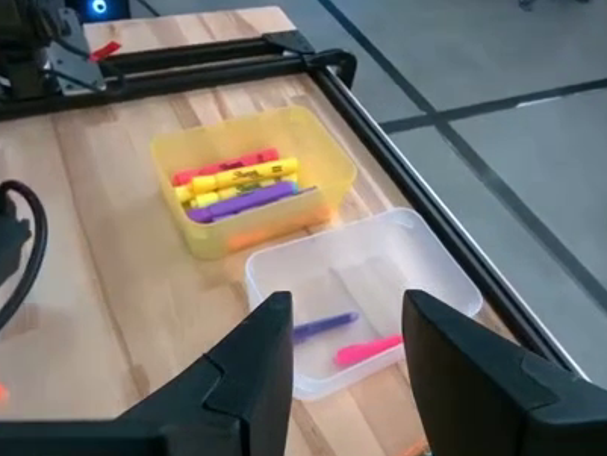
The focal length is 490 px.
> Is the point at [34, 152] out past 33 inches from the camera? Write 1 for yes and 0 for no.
0
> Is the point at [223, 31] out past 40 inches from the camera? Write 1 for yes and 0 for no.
0
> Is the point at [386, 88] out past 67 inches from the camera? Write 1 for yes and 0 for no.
1
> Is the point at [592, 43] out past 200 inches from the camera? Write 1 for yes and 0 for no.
0
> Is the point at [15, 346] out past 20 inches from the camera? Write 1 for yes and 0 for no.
0
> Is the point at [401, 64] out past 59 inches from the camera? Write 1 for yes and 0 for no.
1
